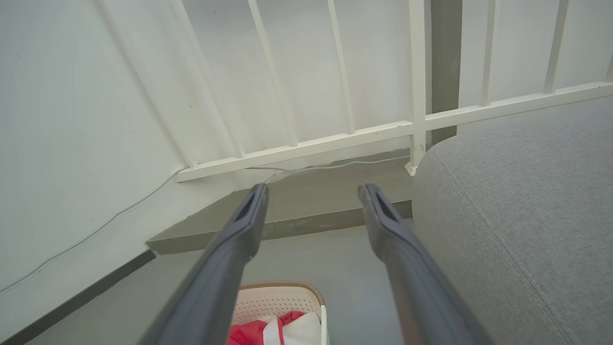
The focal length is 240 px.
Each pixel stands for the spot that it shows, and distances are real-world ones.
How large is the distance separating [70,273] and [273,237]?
0.658 metres

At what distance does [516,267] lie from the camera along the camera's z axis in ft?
0.708

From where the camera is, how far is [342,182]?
851mm

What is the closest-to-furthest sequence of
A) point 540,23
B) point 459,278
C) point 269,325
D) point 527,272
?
point 527,272 < point 459,278 < point 269,325 < point 540,23

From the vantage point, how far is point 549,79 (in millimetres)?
639

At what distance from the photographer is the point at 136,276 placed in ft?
2.588

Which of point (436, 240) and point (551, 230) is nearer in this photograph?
point (551, 230)

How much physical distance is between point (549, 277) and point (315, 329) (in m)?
0.403

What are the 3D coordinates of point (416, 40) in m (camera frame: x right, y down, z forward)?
(0.290, -0.346, 0.604)

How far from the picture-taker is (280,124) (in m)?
0.997

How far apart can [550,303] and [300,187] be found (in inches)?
29.44

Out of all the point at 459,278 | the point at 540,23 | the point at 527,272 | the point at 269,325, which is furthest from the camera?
the point at 540,23

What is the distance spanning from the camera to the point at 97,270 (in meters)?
0.747

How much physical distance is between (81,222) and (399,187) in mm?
1000

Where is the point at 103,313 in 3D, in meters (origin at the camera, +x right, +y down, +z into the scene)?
(-0.629, 0.442, 0.678)

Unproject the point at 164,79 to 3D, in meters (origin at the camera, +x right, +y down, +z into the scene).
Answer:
(-0.464, -0.299, 0.746)

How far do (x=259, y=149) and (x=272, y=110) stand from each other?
185 mm

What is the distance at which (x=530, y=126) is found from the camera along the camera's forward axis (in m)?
0.359

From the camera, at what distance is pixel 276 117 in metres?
0.987

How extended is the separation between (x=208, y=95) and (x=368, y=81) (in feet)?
1.985

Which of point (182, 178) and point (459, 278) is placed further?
point (182, 178)

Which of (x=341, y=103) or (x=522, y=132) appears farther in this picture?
(x=341, y=103)

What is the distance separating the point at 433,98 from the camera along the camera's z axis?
3.005ft
